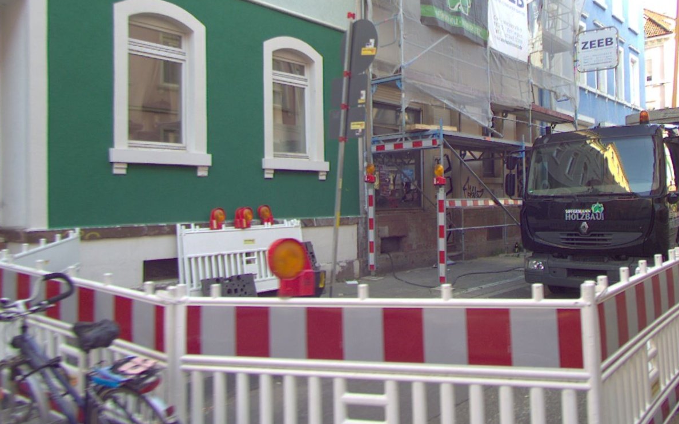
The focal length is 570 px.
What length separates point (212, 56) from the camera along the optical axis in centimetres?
805

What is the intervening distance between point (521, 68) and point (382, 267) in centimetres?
787

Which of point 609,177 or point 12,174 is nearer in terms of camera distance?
point 12,174

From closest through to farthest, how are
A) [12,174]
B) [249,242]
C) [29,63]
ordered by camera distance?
[29,63] < [12,174] < [249,242]

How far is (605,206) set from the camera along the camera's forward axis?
7743 mm

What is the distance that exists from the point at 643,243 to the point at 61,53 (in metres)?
7.60

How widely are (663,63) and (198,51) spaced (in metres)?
37.1

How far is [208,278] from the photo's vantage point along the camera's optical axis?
7.53m

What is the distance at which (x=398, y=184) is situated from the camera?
1162 centimetres

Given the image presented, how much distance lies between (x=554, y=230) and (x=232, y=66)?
530 cm

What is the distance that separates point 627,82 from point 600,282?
57.7 ft

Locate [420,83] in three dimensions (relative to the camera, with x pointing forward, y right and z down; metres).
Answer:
(9.88, 1.43, -2.19)

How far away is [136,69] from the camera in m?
8.11

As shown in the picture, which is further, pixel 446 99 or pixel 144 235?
pixel 446 99

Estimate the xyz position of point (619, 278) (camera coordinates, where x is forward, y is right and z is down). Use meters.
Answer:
(7.61, 3.82, 0.87)

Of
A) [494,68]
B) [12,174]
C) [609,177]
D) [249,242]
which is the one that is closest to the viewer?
[12,174]

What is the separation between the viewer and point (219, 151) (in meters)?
8.14

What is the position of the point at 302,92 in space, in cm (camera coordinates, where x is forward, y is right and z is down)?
(984, -63, -202)

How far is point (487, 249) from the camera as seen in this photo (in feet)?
44.8

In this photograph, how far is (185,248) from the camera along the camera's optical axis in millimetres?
7522

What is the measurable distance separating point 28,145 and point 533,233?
6.80 metres

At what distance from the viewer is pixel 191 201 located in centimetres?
784

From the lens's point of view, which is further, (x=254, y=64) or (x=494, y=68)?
(x=494, y=68)
